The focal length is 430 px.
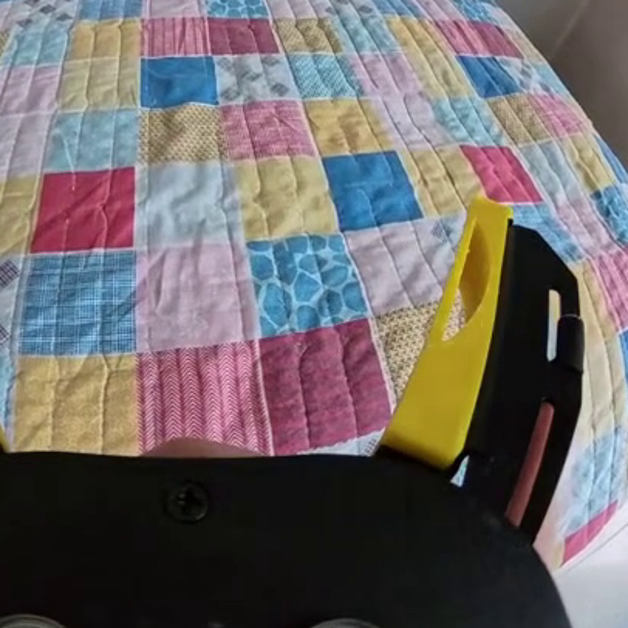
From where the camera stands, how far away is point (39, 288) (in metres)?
0.220

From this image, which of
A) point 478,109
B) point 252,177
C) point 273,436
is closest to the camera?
point 273,436

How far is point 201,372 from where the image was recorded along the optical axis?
0.232 m

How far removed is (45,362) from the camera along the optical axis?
20.8 cm

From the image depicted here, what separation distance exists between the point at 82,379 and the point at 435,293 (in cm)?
21.8

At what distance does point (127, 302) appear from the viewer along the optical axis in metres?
0.234

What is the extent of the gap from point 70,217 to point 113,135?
0.078 meters

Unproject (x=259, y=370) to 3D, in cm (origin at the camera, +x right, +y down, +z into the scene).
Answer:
(-2.9, 3.1, 24.2)

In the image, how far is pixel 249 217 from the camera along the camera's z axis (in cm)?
27.8

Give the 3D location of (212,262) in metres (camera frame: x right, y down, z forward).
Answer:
(-0.061, -0.030, 0.258)

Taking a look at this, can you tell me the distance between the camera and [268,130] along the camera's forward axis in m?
0.312

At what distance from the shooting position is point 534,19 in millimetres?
957

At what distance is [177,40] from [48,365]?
0.999ft

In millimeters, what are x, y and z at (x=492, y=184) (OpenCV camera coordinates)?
(156, -98, 353)

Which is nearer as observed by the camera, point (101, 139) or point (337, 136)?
point (101, 139)

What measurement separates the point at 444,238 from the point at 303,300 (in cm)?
12.1

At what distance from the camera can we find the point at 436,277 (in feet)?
0.974

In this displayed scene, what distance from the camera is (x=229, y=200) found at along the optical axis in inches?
10.97

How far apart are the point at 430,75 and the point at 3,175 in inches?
15.93

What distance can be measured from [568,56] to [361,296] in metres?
1.335

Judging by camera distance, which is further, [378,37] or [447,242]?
[378,37]

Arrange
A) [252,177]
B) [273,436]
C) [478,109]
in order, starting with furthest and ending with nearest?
[478,109] → [252,177] → [273,436]

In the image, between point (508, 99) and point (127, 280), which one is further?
point (508, 99)
